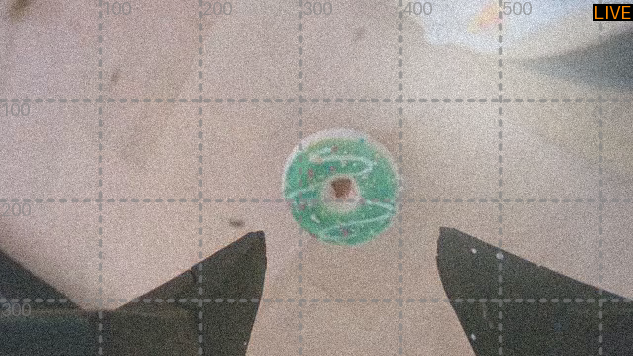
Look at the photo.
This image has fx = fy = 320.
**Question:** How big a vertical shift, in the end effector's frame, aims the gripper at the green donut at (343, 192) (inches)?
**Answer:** up by 0.2 inches

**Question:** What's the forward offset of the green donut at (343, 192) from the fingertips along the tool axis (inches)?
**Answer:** 1.0 inches

